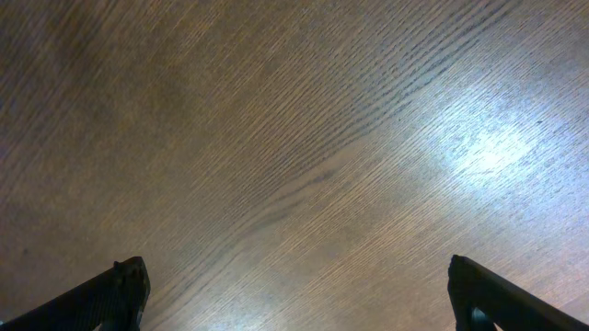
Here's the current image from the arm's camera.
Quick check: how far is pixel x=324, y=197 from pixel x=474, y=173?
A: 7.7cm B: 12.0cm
B
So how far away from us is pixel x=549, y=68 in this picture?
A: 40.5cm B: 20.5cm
B
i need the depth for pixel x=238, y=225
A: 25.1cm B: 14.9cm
A
